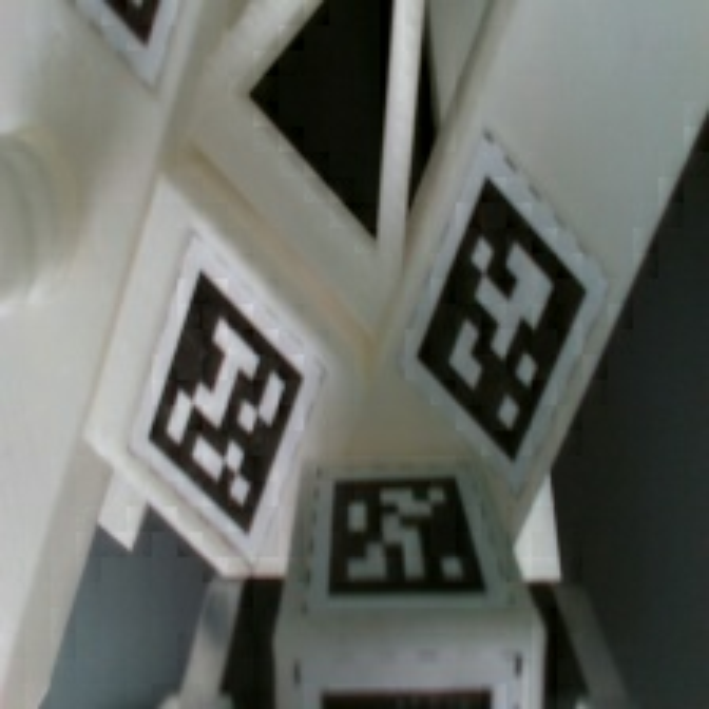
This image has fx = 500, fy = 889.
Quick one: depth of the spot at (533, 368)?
8.5 cm

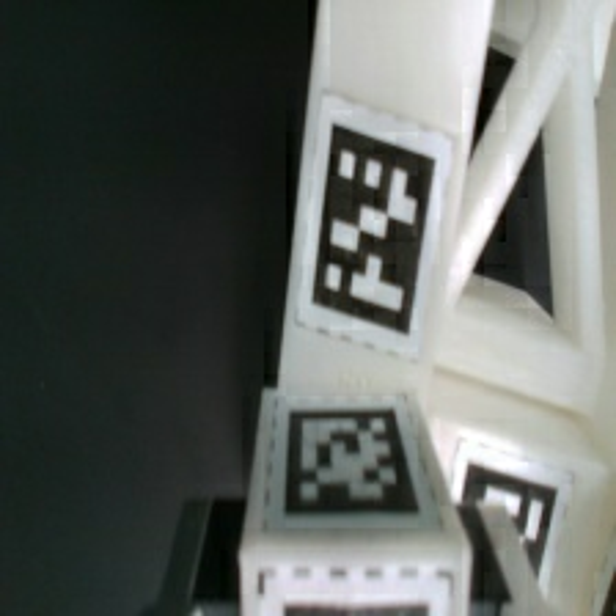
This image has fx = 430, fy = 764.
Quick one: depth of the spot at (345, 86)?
8.1 cm

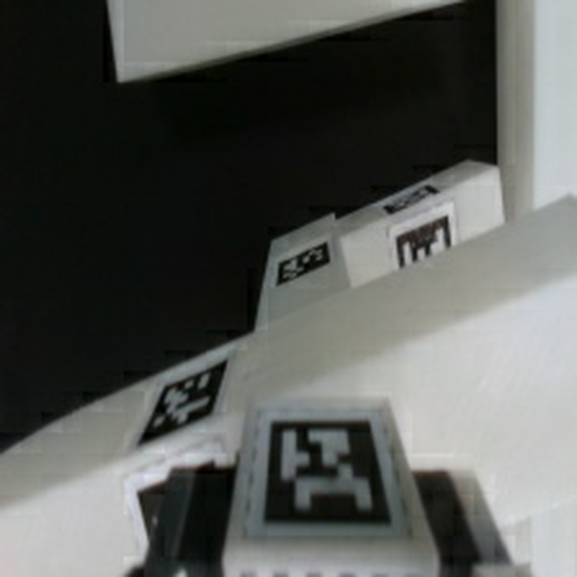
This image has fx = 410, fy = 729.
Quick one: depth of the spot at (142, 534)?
10.1 cm

